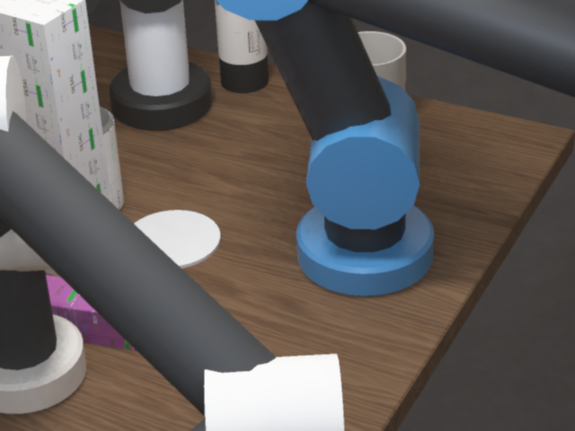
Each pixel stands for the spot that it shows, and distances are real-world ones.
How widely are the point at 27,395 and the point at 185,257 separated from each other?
25.8cm

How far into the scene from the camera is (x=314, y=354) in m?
1.269

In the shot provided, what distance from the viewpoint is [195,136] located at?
5.235 feet

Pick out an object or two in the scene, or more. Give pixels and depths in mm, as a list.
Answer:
- coaster [182, 235]: 1426 mm

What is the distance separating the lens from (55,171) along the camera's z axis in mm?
975

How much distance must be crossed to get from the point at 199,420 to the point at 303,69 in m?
0.327

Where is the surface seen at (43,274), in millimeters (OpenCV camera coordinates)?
(-213, 51, 1189)

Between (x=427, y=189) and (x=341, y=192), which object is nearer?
(x=341, y=192)

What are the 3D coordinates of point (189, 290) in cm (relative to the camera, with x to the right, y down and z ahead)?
(-6.8, 5.2, 94.5)

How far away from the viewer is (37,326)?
1197 millimetres

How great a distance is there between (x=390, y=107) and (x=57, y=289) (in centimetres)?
36.0

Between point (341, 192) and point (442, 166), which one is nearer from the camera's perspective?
point (341, 192)

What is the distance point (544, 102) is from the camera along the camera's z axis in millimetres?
2974

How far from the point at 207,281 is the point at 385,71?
1.126 feet

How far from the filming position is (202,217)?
1.452m

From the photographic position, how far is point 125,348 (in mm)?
1284

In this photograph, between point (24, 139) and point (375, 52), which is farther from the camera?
point (375, 52)

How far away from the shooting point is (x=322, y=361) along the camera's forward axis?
0.925m
